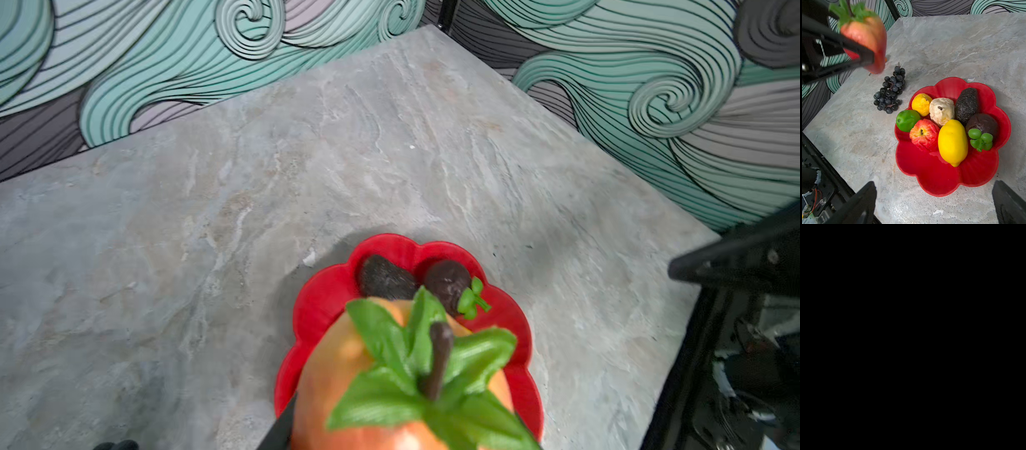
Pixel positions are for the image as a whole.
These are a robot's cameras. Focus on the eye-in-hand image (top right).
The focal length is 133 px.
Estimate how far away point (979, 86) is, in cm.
32.0
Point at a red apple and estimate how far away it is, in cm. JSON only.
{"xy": [923, 135], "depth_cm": 28.1}
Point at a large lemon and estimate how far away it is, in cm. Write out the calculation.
Location: (953, 142)
Edge pixels: (938, 145), (967, 141)
Size in pixels = sqrt((967 - 938)**2 + (145 - 141)**2) = 29 px
Real size ~ 6.0 cm
Distance from the camera = focal length * real size / size in pixels = 133 * 6.0 / 29 = 27.5 cm
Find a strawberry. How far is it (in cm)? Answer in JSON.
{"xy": [864, 33], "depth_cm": 13.9}
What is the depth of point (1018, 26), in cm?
44.7
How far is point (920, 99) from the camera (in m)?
0.33
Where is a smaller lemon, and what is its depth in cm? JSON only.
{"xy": [921, 104], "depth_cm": 32.5}
